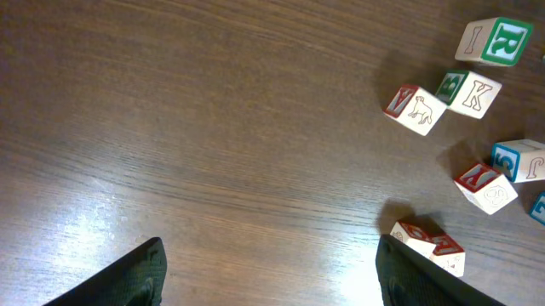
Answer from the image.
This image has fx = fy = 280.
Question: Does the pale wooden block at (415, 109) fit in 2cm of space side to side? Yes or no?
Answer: No.

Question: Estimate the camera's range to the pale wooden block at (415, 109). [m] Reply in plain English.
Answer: From where the picture was taken, the pale wooden block at (415, 109) is about 0.220m away.

